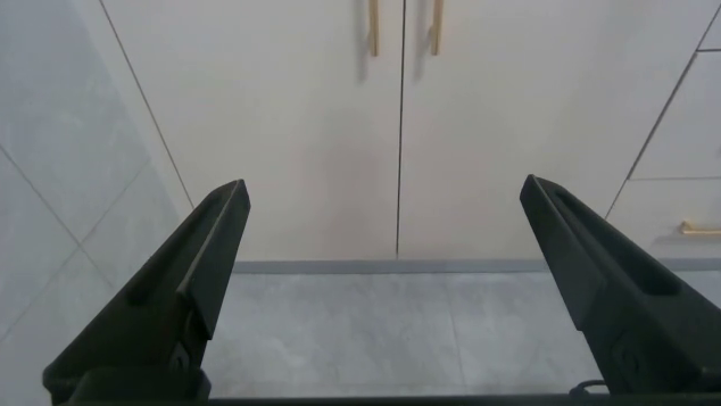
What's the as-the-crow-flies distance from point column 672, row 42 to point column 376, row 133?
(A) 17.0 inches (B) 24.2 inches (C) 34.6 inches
A
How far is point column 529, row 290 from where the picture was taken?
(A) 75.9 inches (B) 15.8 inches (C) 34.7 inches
C
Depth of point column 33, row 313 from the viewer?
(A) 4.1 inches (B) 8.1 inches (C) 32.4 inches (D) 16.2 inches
D
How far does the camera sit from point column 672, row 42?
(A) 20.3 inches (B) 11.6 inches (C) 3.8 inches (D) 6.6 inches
A
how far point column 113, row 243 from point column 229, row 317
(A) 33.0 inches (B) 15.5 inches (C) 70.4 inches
B
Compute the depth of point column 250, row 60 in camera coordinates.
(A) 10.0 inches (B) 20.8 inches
B
